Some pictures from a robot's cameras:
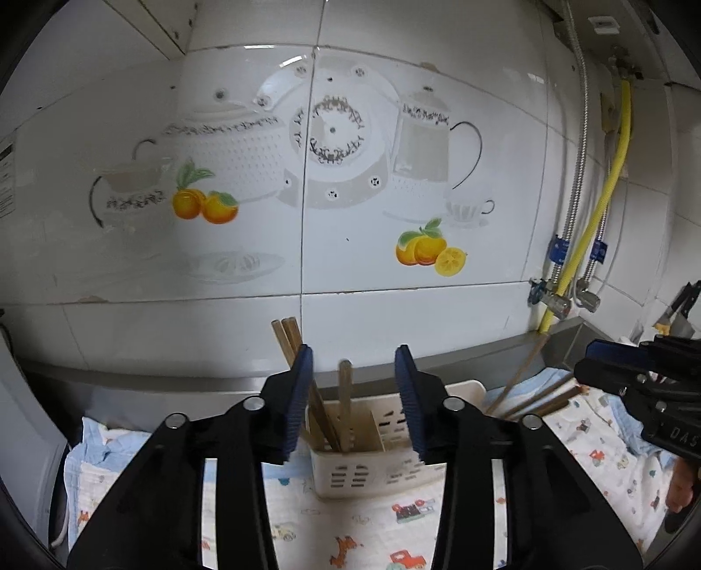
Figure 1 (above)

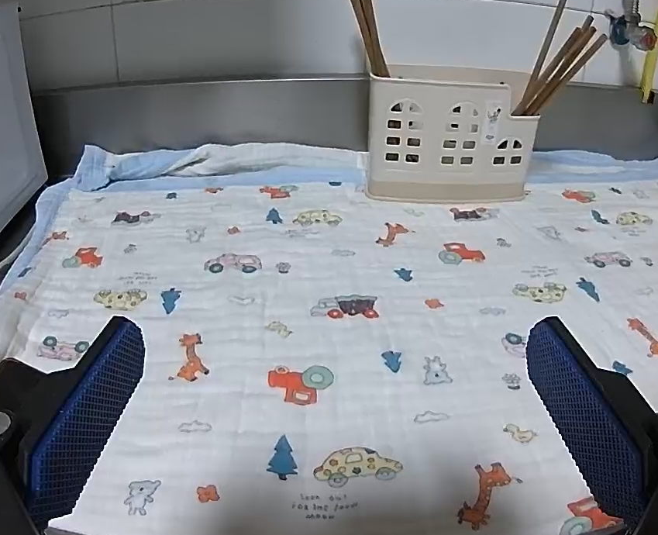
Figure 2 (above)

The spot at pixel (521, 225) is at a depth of 49.0 centimetres.
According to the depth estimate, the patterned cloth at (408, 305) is 39.6 centimetres from the camera.
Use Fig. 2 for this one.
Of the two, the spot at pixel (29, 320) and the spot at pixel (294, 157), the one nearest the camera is the spot at pixel (29, 320).
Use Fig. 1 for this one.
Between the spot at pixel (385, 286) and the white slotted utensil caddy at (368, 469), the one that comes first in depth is the white slotted utensil caddy at (368, 469).
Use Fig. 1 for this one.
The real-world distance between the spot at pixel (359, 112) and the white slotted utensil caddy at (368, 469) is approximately 33.7 centimetres.
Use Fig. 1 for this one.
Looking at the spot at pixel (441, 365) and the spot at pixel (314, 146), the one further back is the spot at pixel (441, 365).
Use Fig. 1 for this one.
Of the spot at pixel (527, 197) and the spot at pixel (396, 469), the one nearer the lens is the spot at pixel (396, 469).
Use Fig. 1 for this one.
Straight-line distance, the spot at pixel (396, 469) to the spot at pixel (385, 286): 20.1 centimetres.
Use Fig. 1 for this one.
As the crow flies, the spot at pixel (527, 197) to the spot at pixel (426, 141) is 18.3 centimetres.
